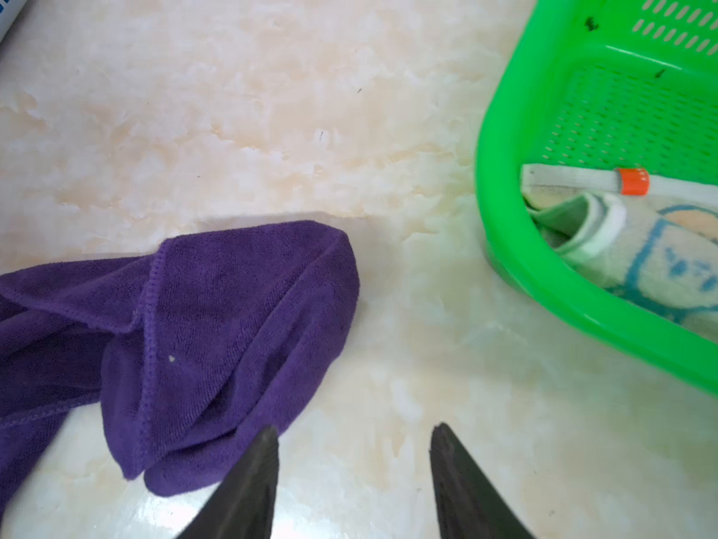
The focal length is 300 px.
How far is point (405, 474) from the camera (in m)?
0.184
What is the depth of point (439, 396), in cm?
19.2
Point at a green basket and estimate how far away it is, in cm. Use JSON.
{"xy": [494, 139], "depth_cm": 12.1}
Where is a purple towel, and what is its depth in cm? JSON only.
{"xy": [226, 327], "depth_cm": 16.6}
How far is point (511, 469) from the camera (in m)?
0.181
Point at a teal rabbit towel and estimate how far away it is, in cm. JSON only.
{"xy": [669, 271], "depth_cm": 12.5}
